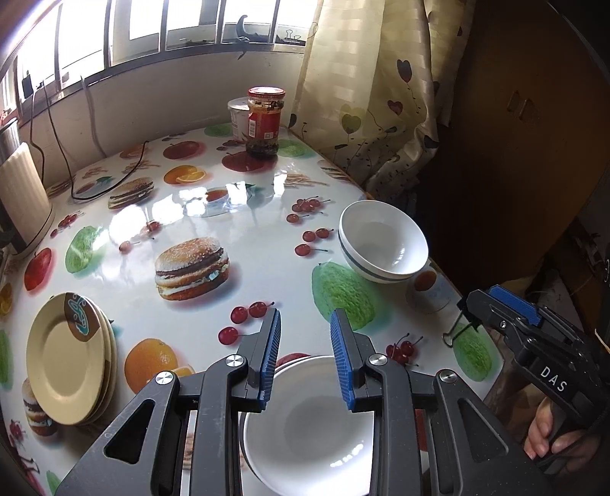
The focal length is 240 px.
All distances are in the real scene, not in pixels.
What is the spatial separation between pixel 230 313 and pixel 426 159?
596mm

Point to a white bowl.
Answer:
[309,431]

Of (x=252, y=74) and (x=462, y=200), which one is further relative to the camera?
(x=462, y=200)

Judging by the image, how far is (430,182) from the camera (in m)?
0.85

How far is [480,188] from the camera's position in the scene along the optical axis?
0.69 m

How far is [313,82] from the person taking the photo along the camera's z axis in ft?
1.50

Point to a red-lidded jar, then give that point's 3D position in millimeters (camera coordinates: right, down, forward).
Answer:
(265,122), at (-66, -234, 359)

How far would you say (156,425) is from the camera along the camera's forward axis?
0.04 metres

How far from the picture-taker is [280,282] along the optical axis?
0.26 m

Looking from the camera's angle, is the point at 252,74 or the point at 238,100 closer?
the point at 238,100

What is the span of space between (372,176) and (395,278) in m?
0.43

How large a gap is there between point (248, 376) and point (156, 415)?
0.118ft

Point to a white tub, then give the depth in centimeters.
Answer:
(240,115), 39.4 centimeters

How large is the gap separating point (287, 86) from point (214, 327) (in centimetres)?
63.9

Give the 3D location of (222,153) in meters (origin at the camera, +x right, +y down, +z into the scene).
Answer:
(-0.162, -0.205, 0.417)

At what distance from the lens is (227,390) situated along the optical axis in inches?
2.46

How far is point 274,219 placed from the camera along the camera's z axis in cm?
32.0

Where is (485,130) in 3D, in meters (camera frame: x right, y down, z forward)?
(0.677, -0.470, 0.578)

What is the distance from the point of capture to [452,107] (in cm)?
64.3

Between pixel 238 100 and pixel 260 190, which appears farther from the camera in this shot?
pixel 238 100
